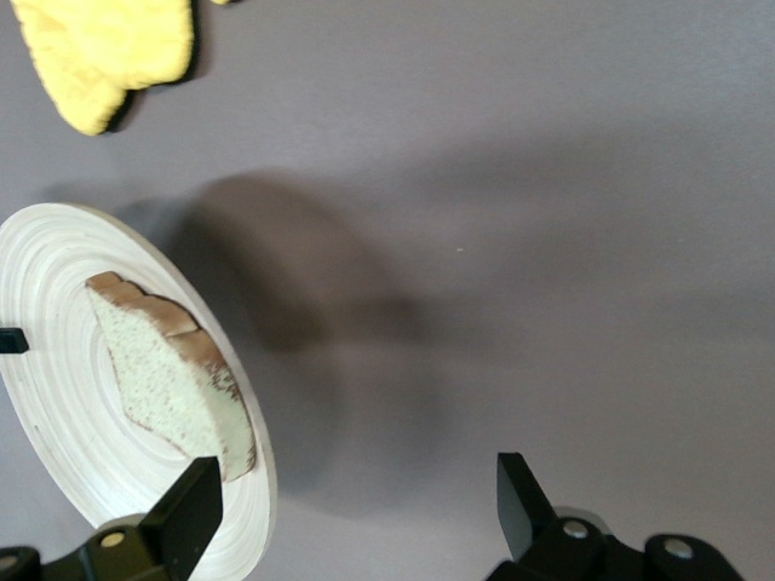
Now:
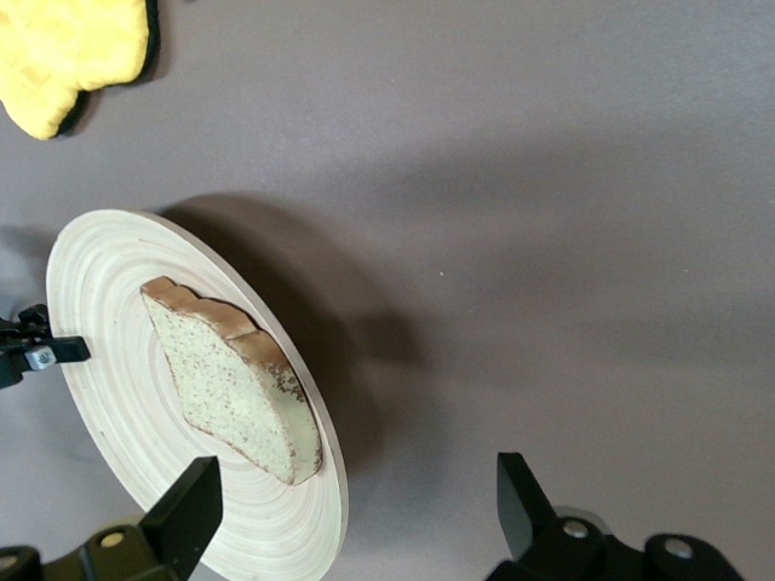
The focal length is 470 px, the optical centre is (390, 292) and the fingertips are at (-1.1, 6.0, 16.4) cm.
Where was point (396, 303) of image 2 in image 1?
[402, 288]
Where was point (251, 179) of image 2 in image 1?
[284, 168]
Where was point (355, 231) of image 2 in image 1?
[375, 217]
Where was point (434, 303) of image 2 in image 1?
[439, 288]
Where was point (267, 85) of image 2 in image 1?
[300, 81]
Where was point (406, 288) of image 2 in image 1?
[417, 272]
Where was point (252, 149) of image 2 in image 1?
[285, 140]
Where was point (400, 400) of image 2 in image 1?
[395, 379]
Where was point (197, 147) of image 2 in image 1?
[234, 139]
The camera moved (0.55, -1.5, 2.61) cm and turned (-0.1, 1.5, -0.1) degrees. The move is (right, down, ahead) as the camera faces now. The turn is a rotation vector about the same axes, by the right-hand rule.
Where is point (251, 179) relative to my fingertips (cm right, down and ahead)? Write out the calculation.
Match in image 1: (284, 168)
Lens distortion: small
Corrected for the turn = (284, 168) rotated by (0.1, -1.5, 0.1) degrees = (271, 166)
Disparity in x = 271 - 251 = 20 px
Pixels from centre = 271 - 390 = -119 px
Depth = (focal length * move right - pixels from centre * move ahead) / disparity = (470 * 0.55 - (-119) * 2.61) / 20 = (258.5 - (-310.59)) / 20 = 569.09 / 20 = 28.5 cm
Right of the camera = (x - centre x) * depth / focal length = (251 - 390) * 28.5 / 470 = -8.4 cm
Down from the camera = (y - centre y) * depth / focal length = (179 - 292) * 28.5 / 470 = -6.9 cm
From the fingertips = (right, down, depth) - fingertips = (-8.4, -6.9, 28.5) - (-1.1, 6.0, 16.4) = (-7.3, -12.9, 12.1) cm
Between the fingers? no
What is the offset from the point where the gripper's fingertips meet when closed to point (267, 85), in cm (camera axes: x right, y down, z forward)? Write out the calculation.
Match in image 1: (300, 81)
Lens distortion: small
Corrected for the turn = (300, 81) rotated by (0.1, -1.5, 0.1) degrees = (287, 79)
Disparity in x = 287 - 267 = 20 px
Pixels from centre = 287 - 390 = -103 px
Depth = (focal length * move right - pixels from centre * move ahead) / disparity = (470 * 0.55 - (-103) * 2.61) / 20 = (258.5 - (-268.83)) / 20 = 527.33 / 20 = 26.4 cm
Right of the camera = (x - centre x) * depth / focal length = (267 - 390) * 26.4 / 470 = -6.9 cm
Down from the camera = (y - centre y) * depth / focal length = (85 - 292) * 26.4 / 470 = -11.6 cm
From the fingertips = (right, down, depth) - fingertips = (-6.9, -11.6, 26.4) - (-1.1, 6.0, 16.4) = (-5.8, -17.6, 10.0) cm
Between the fingers? no
